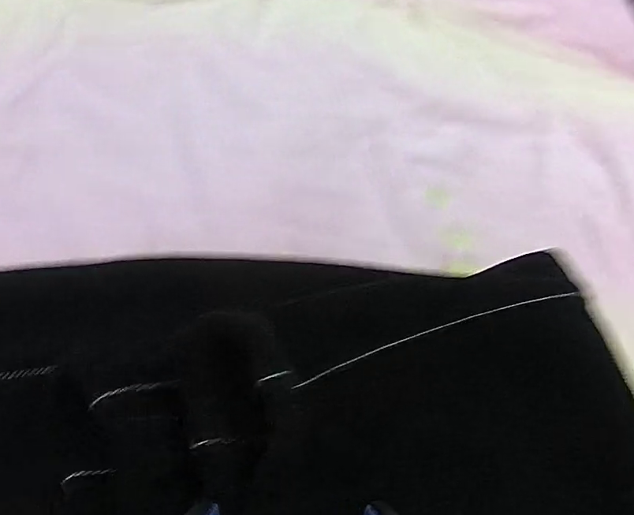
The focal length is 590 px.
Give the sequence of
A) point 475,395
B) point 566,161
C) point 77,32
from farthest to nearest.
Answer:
point 566,161 → point 77,32 → point 475,395

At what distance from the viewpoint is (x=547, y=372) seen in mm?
236

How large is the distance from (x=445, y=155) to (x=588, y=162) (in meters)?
0.209

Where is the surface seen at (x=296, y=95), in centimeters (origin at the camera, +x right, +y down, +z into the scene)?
(-1.4, -12.5, 43.0)

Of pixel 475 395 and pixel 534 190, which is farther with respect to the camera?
pixel 534 190

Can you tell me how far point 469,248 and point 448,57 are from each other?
29.8 cm

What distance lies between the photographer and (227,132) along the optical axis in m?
0.374

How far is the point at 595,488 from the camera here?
0.214 meters

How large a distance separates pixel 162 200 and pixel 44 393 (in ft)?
0.508

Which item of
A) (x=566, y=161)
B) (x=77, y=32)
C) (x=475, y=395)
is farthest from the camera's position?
(x=566, y=161)

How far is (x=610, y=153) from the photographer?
1.902ft

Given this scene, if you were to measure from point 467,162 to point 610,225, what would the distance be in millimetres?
157

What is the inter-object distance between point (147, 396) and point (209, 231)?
0.459 ft

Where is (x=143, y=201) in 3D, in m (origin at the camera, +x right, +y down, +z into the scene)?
(-0.095, -0.033, 0.309)

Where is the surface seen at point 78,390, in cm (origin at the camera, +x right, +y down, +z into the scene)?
(-8.3, 4.4, 18.3)

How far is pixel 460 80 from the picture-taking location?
0.556 metres

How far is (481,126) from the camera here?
506mm

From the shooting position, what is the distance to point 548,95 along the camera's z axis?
2.078 feet

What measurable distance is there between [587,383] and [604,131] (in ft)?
1.602

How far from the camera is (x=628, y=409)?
229 millimetres

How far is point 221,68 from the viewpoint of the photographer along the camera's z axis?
425mm

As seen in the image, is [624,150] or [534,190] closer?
[534,190]

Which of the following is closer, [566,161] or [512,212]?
[512,212]
